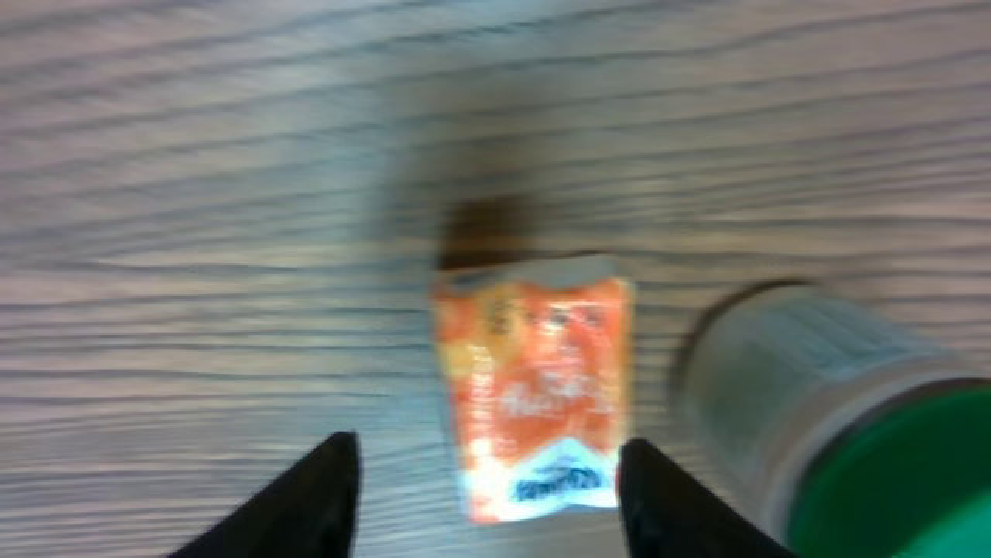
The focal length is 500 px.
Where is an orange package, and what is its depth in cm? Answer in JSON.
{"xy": [534, 315], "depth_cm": 11.9}
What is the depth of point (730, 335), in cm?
14.7
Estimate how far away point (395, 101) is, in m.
0.132
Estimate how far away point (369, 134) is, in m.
0.135
